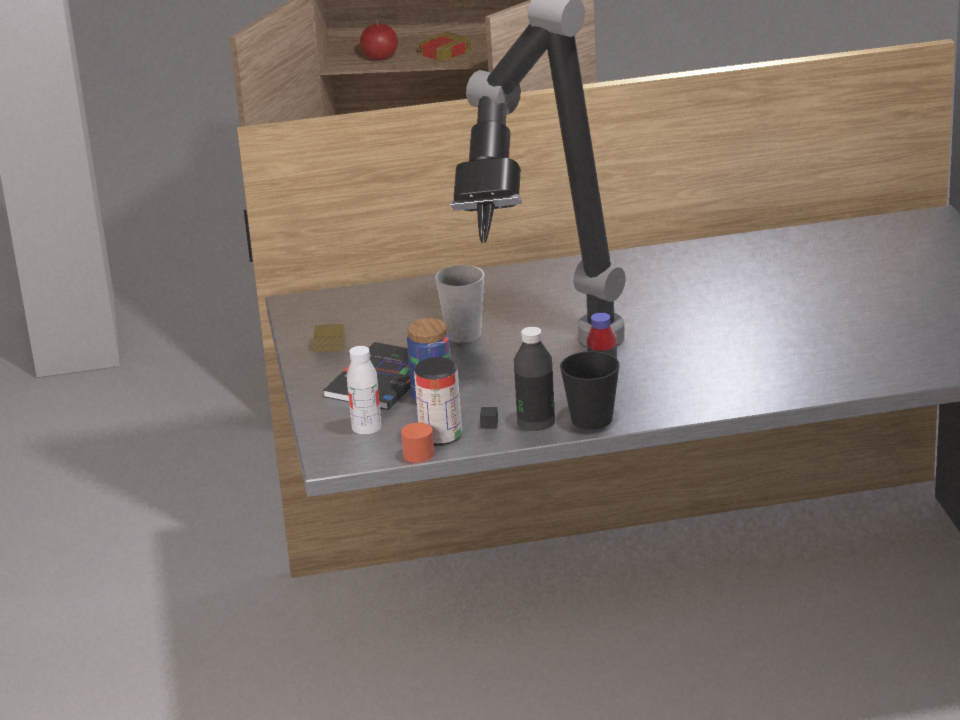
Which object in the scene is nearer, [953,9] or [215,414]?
[215,414]

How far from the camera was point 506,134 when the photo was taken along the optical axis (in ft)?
11.016

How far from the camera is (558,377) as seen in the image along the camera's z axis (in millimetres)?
3512

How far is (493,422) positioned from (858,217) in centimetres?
96.4

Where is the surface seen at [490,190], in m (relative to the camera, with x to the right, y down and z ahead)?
(0.016, -0.257, 3.299)

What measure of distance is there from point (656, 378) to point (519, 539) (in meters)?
0.848

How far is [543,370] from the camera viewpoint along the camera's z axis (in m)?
3.321

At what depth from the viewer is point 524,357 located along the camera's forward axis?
3317 mm

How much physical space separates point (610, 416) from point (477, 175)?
1.391 ft

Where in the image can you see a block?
(329, 337)

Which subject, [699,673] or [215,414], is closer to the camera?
[699,673]

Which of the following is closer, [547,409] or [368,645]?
[547,409]

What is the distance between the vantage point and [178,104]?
252.22 inches

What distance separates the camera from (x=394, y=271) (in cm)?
392.9

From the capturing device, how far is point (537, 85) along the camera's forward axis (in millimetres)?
4419

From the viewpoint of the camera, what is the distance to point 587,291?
3.556m

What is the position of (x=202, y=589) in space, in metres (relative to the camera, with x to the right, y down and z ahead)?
(-0.532, 0.440, 4.176)

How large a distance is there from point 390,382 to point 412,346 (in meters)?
0.113
